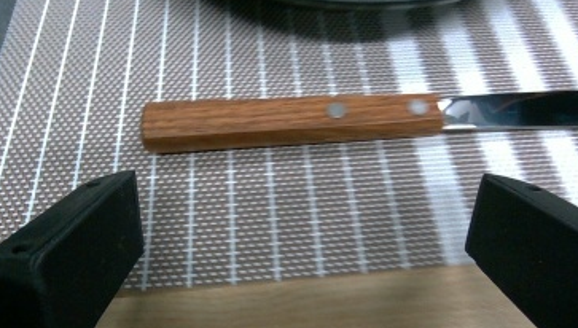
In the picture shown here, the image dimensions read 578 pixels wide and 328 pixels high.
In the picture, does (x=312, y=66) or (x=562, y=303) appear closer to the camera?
(x=562, y=303)

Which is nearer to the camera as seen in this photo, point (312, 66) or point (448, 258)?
point (448, 258)

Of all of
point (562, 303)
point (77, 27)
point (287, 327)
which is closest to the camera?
point (562, 303)

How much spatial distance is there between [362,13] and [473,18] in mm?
46

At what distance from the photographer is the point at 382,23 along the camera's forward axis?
0.143 meters

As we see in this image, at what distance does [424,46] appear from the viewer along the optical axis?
0.455ft

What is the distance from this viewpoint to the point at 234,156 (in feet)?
0.375

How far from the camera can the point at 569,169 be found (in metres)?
0.119

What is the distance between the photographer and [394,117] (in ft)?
0.371

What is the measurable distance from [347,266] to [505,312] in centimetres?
4.5

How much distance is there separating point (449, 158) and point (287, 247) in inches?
2.46

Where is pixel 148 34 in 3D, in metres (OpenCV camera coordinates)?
(-0.056, -0.052, 0.136)

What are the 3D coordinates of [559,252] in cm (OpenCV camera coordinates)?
(5.1, 1.7, 6.7)

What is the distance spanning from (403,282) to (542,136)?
0.074 metres

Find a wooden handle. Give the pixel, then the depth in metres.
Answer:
(290, 121), 0.109 metres

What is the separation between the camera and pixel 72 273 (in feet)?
0.191

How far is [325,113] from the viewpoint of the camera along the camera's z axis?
111mm

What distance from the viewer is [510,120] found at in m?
0.123
